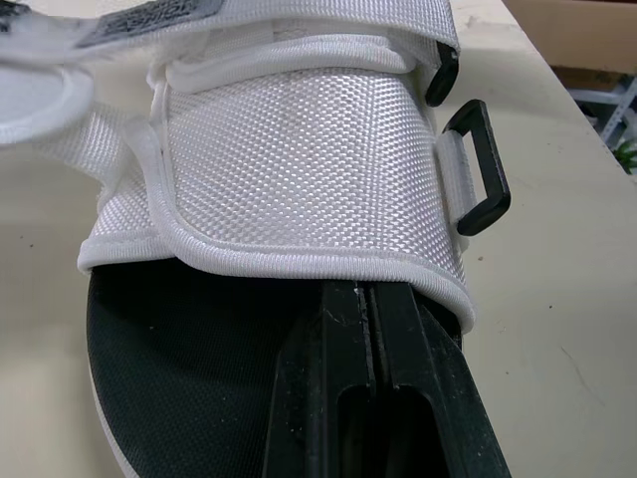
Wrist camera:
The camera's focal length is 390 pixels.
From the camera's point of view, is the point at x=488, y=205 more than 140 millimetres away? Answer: No.
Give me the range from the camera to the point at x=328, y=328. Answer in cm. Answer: Approximately 6.4 centimetres.
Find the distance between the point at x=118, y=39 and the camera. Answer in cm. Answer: Approximately 10.1 centimetres.
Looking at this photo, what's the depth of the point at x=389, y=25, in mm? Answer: Approximately 98 millimetres.
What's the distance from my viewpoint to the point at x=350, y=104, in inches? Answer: Approximately 3.7 inches.
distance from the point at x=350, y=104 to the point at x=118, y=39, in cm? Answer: Approximately 6.4 centimetres.
